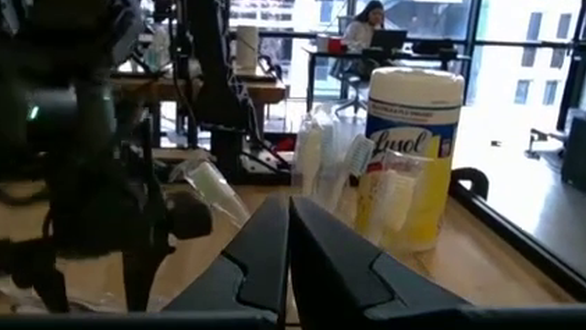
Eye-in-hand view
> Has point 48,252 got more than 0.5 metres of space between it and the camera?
No
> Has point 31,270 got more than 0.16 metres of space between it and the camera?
Yes
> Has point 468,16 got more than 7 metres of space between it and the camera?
No
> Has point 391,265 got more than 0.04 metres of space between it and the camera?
Yes
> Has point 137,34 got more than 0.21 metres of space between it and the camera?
Yes
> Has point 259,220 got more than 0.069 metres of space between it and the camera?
Yes
